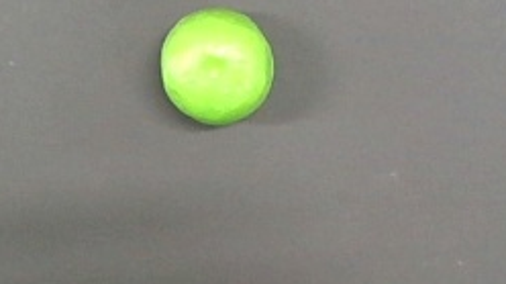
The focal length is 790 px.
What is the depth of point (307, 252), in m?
0.601
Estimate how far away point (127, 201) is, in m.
0.594
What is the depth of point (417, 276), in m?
0.604
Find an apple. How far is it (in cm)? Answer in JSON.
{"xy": [217, 66], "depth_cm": 50.0}
